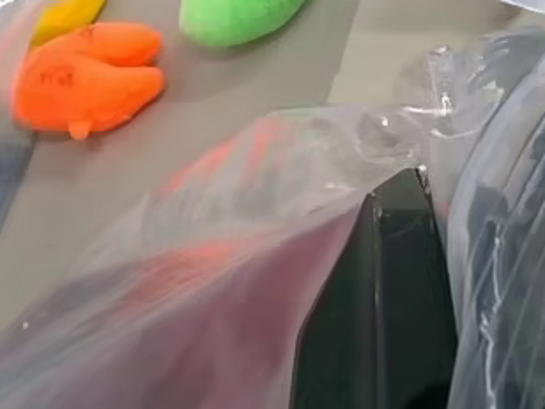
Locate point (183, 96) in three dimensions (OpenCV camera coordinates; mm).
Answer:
(-52, -64, 421)

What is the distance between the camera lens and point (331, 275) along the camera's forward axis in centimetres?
7.6

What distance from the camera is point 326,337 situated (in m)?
0.069

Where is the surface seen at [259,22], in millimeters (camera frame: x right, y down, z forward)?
(-7, -105, 400)

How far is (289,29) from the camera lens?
406 mm

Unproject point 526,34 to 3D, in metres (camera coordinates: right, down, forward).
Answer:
(0.045, -0.030, 0.117)

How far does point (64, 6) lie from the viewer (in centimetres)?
49.3

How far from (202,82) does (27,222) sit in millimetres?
132

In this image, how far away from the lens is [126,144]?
42.5cm

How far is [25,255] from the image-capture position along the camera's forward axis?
416 mm

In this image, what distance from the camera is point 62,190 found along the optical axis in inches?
17.05

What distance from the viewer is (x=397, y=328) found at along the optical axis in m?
0.067

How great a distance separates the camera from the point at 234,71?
0.407 metres

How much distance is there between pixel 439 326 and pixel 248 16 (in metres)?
0.352

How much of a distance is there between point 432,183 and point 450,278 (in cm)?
2.1

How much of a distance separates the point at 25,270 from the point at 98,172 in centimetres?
6.6
